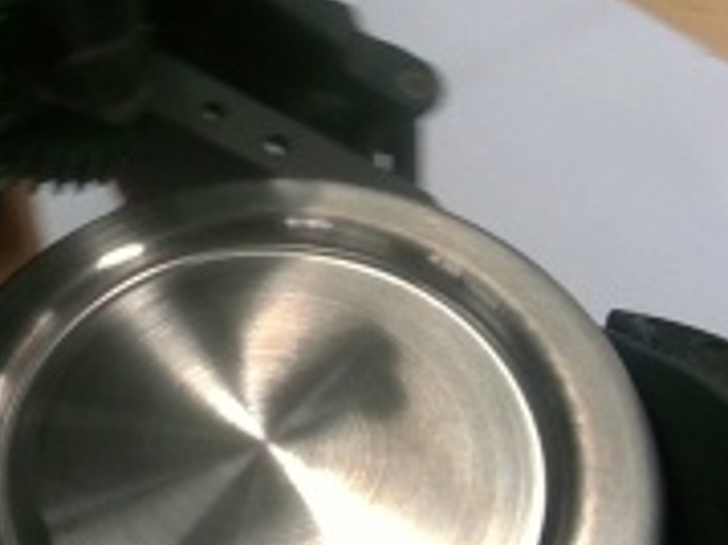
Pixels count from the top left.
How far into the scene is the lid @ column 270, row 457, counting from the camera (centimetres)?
Approximately 7.9 cm.
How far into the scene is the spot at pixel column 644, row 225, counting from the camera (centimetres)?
Approximately 37.7 cm.
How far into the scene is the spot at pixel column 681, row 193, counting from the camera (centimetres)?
Approximately 39.2 cm.
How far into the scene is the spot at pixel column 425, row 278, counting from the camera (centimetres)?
Approximately 9.1 cm.
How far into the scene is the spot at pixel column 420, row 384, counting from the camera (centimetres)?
Approximately 8.5 cm.
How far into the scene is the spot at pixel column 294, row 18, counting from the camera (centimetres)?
Approximately 12.8 cm.
